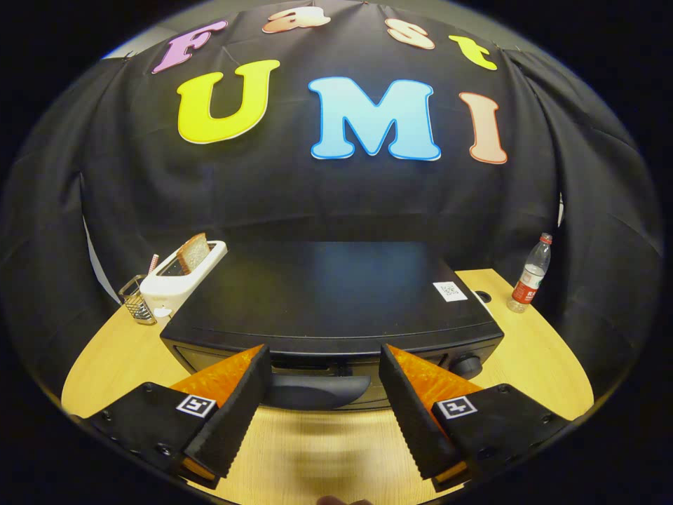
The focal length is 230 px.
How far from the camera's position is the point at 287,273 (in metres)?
0.258

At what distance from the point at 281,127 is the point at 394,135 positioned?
11.16 inches

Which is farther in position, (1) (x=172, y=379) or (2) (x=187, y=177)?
(2) (x=187, y=177)

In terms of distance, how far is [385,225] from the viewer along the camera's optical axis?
590 millimetres

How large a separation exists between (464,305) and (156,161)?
0.780 m

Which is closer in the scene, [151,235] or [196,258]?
[196,258]

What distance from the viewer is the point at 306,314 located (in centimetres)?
18.8

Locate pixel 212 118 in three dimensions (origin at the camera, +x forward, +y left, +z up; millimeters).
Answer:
(418, 321, 404)

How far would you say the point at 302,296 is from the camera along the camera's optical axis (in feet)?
0.702

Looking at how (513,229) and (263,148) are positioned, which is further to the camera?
(513,229)

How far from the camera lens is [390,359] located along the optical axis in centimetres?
11.5

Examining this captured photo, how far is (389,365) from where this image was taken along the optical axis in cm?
11.3

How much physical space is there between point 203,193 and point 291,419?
60.4 cm

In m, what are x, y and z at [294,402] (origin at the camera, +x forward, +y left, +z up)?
(0.115, 0.027, -0.114)

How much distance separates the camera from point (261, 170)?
1.655 feet

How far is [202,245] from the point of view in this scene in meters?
0.379

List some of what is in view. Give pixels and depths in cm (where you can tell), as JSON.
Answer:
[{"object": "red label", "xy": [529, 275]}, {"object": "wooden table", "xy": [536, 358]}, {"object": "round knob", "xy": [467, 365], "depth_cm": 15.2}, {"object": "small wire basket", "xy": [137, 301]}, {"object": "white toaster", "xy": [184, 278], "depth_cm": 27.9}, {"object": "curved door handle", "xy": [317, 390], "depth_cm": 11.7}]

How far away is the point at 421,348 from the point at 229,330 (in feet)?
0.509
